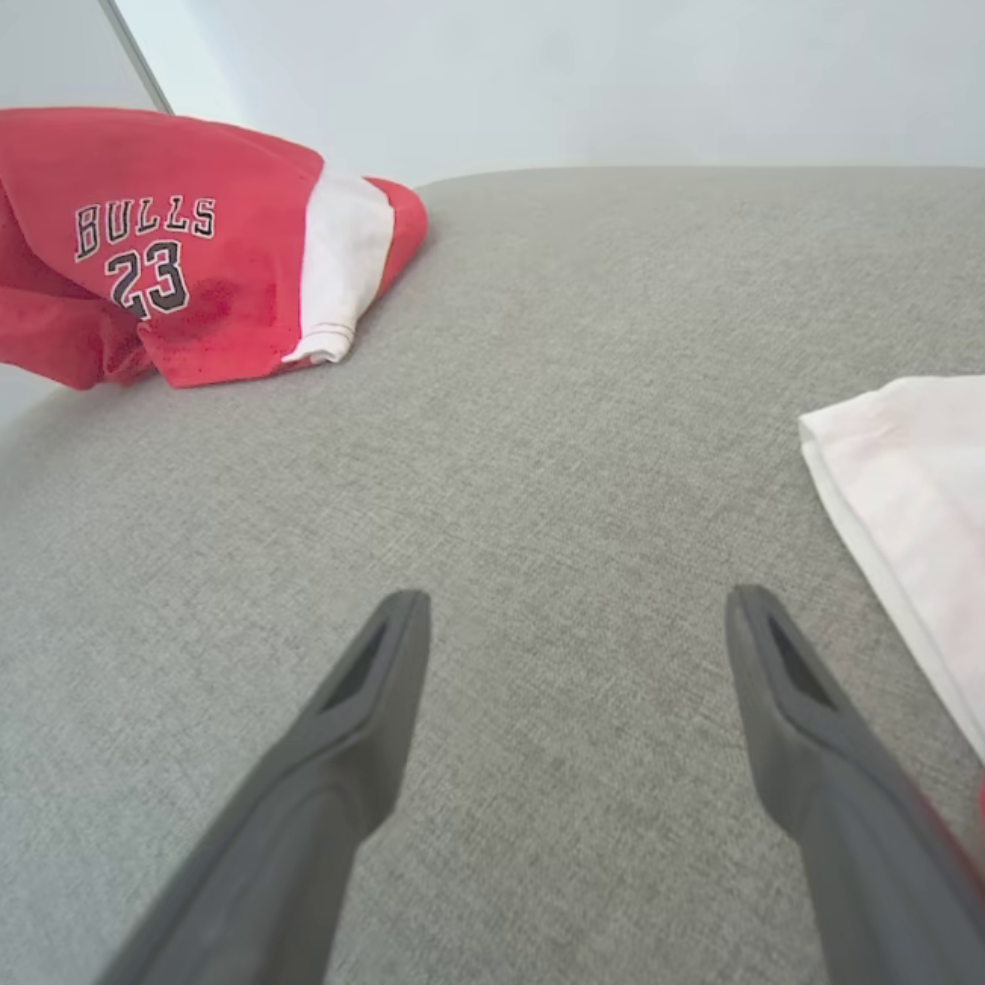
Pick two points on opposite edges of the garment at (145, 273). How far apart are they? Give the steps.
Physical size ≈ 12.6 cm
Endpoints: (114, 380), (191, 120)
Size in the image = √((191 − 114)² + (380 − 120)²) = 271 px
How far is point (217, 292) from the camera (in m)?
0.307
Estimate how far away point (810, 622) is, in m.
0.143
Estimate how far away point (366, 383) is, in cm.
26.9
